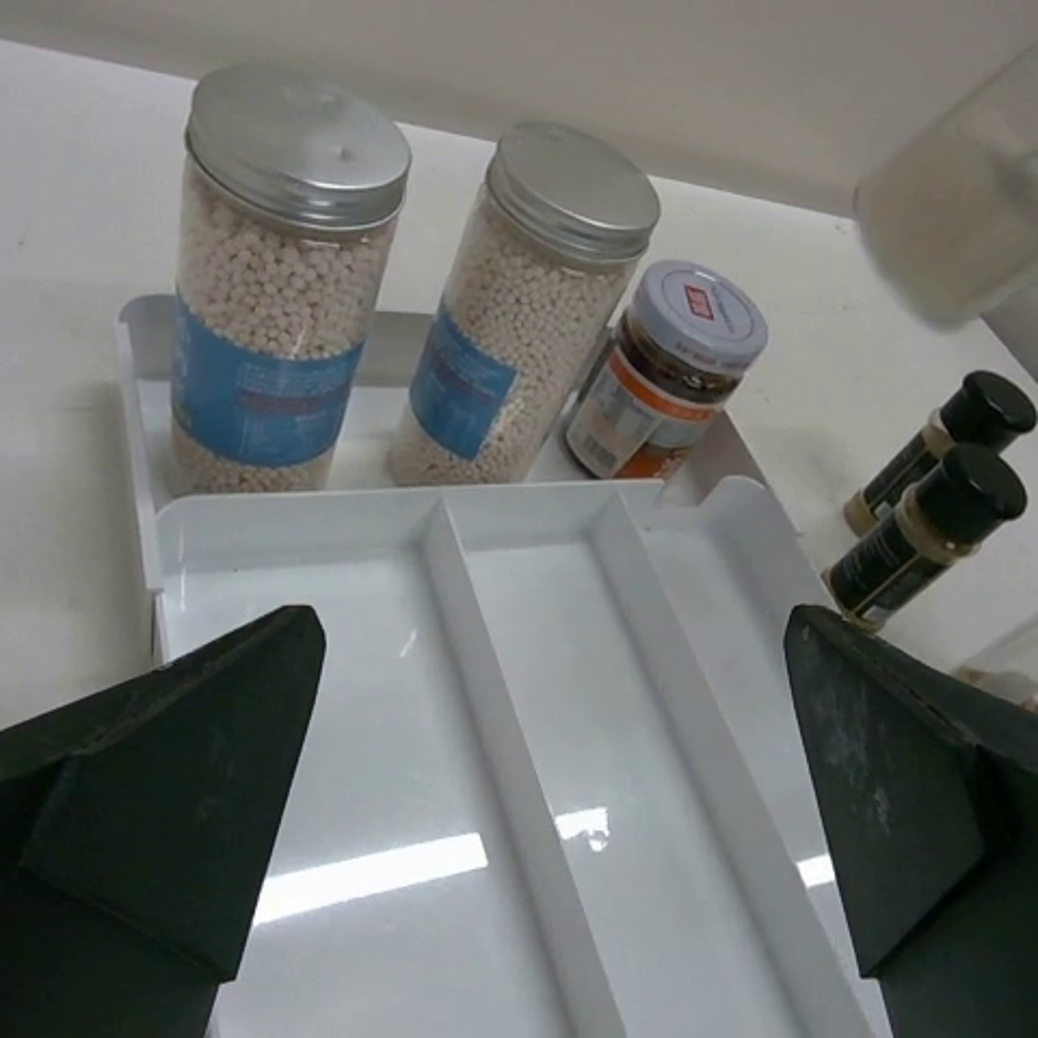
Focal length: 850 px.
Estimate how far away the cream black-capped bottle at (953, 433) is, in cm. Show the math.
Physical size: about 10.9 cm
Endpoints: (844, 510), (1018, 389)
Size in pixels = sqrt((1018 - 844)^2 + (510 - 389)^2) = 212 px
Depth = focal length * physical size / size in pixels = 850 * 10.9 / 212 = 43.7 cm
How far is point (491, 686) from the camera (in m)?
0.29
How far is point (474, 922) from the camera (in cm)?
26.3
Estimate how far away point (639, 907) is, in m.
0.29
